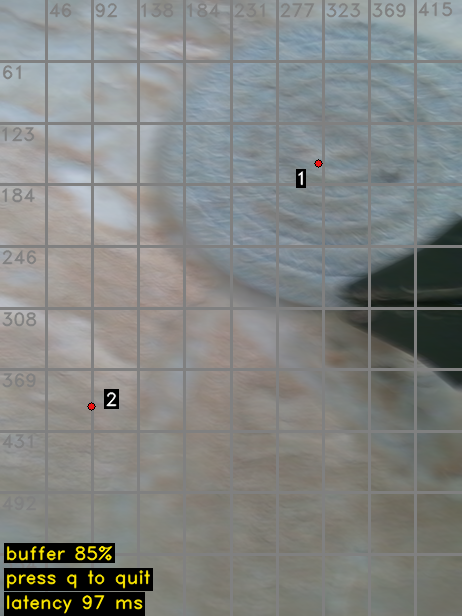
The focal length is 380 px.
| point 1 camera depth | 11.0 cm |
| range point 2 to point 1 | 9.2 cm |
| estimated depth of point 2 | 9.8 cm |
